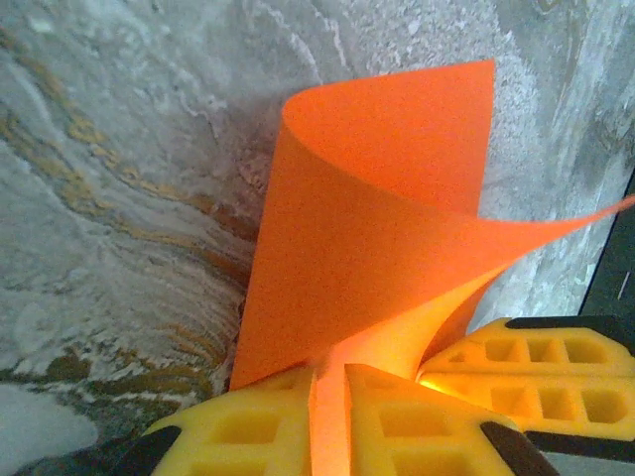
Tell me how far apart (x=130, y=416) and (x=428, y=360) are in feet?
0.31

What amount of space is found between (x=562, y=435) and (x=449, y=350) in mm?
45

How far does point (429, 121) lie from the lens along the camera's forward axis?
9.4cm

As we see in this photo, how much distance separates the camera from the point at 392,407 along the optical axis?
70 millimetres

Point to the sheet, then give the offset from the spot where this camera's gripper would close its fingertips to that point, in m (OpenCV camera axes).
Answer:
[377, 228], offset (0.011, -0.037, -0.006)

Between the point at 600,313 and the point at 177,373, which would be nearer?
the point at 177,373

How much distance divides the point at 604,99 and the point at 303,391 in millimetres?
218

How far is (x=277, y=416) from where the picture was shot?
0.07 metres

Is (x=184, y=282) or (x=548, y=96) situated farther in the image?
(x=548, y=96)

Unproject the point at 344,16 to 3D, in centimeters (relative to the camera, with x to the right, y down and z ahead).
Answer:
(0.4, -4.0, 7.0)

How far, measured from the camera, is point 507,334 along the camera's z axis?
0.13 metres

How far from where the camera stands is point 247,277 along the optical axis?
7.3cm

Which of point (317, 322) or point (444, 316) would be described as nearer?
point (317, 322)

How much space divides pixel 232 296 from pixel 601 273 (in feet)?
1.13

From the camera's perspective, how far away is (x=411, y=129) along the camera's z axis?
0.09 meters

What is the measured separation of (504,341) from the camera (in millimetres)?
124

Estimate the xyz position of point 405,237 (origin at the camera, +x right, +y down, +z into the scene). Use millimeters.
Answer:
(21, 0, 98)

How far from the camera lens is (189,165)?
0.192 ft
